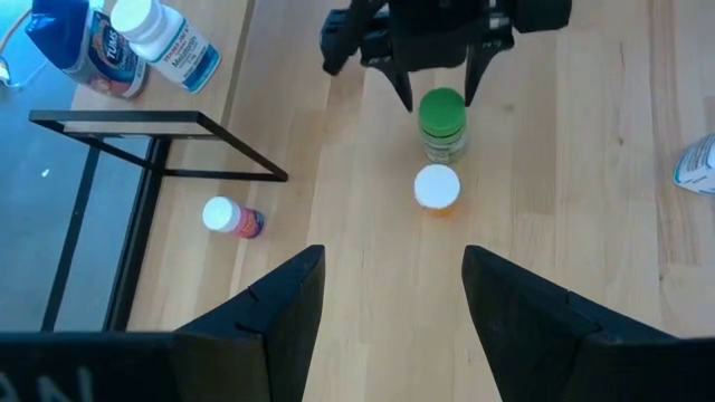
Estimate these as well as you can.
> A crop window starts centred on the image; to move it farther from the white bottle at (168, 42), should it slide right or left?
Right.
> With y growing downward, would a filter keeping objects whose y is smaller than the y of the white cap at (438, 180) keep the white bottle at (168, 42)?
Yes.
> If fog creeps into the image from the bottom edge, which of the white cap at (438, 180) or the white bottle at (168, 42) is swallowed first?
The white cap.
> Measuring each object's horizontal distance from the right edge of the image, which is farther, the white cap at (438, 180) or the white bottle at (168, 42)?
The white bottle.
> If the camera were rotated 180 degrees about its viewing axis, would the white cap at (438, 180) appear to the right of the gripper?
No.
